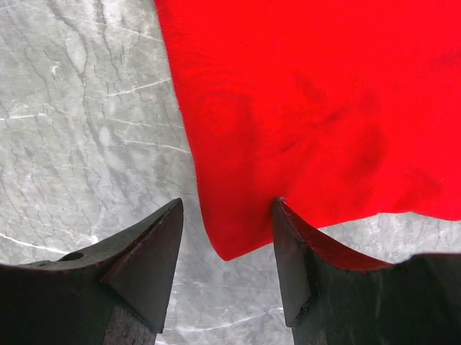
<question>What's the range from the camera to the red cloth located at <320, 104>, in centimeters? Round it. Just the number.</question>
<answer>14</answer>
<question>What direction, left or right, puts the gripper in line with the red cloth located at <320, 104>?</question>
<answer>right</answer>
